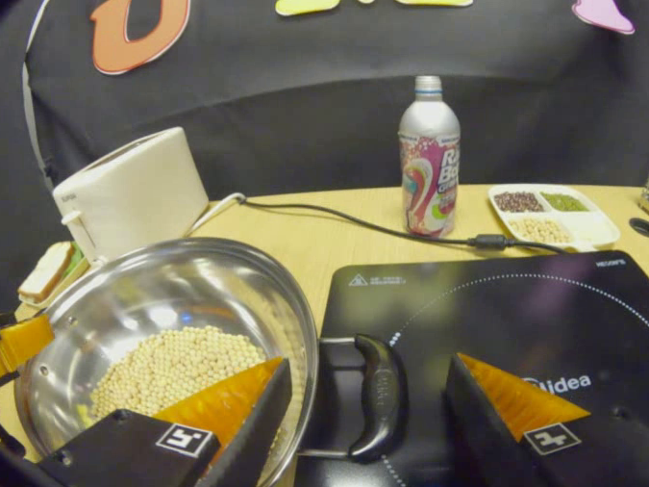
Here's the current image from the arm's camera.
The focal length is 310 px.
Edge to edge, the printed metal bottle spans 6.2 centimetres.
Measured point to point, the round steel pot at pixel (x=169, y=315) and the printed metal bottle at pixel (x=430, y=156) are 30.1 centimetres apart.
Of the flat black induction cooktop and the printed metal bottle, the one farther from the camera is the printed metal bottle.
